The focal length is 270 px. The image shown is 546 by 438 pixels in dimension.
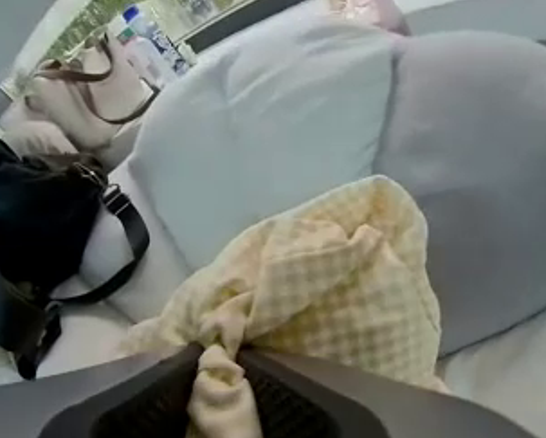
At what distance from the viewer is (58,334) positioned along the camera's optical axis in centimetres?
36.0

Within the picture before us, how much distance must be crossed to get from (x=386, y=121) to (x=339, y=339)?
0.243 metres

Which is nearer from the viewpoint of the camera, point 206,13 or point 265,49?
point 265,49

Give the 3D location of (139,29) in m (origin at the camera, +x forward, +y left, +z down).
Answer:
(0.494, 0.289, -0.438)

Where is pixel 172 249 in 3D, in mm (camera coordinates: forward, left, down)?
(455, 176, 55)

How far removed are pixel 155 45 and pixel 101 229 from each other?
44.6 centimetres

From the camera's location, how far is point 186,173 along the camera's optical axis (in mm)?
420

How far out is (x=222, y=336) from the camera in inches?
3.92

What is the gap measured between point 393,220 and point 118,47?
2.335 feet

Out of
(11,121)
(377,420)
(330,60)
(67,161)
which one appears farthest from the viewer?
(11,121)

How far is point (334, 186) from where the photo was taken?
318 mm

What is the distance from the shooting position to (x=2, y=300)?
0.249 metres

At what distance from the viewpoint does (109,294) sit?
1.370 feet

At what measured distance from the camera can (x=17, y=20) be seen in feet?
1.527

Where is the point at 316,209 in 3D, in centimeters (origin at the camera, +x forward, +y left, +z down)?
(12.0, -1.9, -0.4)

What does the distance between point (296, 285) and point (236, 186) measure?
12.14 inches

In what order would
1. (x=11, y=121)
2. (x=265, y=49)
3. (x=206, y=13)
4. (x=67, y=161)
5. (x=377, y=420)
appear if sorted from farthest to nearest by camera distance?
(x=206, y=13), (x=11, y=121), (x=67, y=161), (x=265, y=49), (x=377, y=420)

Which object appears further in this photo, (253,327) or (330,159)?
(330,159)

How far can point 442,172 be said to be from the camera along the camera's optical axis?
0.219 metres

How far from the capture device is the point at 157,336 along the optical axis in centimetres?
10.7

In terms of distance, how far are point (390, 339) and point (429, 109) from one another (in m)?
0.211

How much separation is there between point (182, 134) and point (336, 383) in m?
0.413
